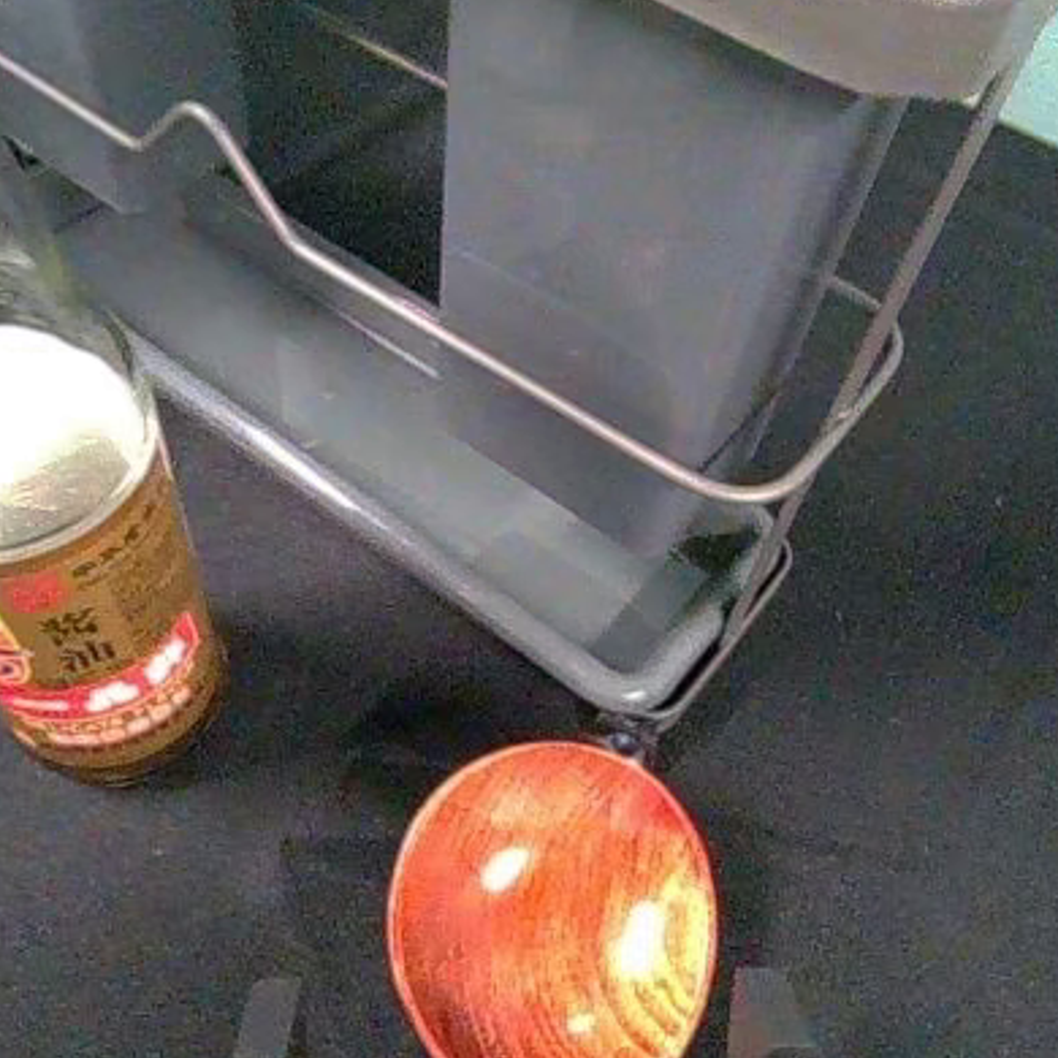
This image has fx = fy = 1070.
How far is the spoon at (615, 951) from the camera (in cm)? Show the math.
Physical span ≈ 5.9 cm
Edges: (427, 1047), (718, 900)
Span in the image = √((718 − 427)² + (1047 − 900)²) = 326 px
Depth = focal length × physical span / span in the image = 1070 × 5.9 / 326 = 19.4 cm
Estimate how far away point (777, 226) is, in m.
0.144
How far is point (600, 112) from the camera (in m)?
0.145
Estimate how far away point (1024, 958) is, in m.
0.218
